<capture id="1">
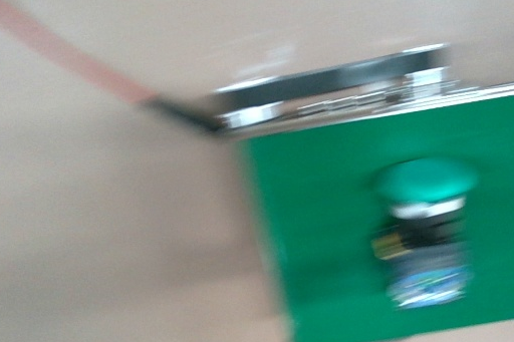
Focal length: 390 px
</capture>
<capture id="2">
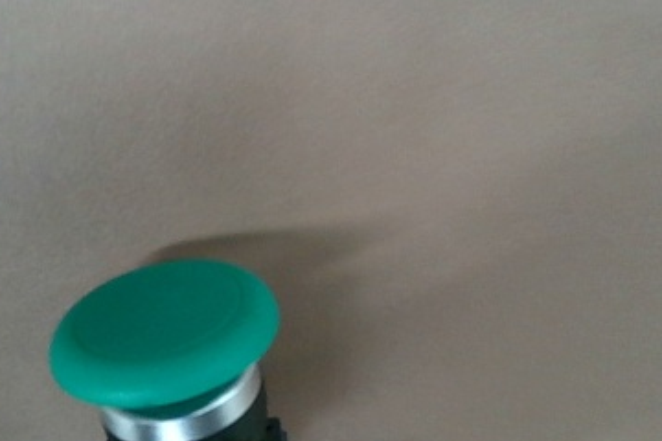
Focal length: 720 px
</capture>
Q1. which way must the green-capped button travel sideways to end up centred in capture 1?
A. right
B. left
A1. B

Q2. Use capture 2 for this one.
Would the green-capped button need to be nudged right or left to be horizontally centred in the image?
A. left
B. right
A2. B

